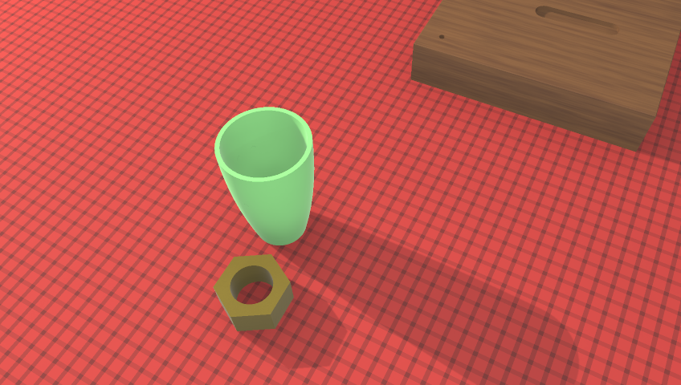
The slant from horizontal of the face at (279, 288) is 0°.
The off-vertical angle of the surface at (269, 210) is 5°.
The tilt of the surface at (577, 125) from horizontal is 90°.
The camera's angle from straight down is 36°.
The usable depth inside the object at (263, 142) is 74 mm.
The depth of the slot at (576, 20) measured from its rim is 4 mm.
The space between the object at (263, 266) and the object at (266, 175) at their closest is 13 mm.
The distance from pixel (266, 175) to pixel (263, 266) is 62 mm.
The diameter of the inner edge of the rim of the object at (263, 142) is 48 mm.
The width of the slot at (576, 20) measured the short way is 14 mm.
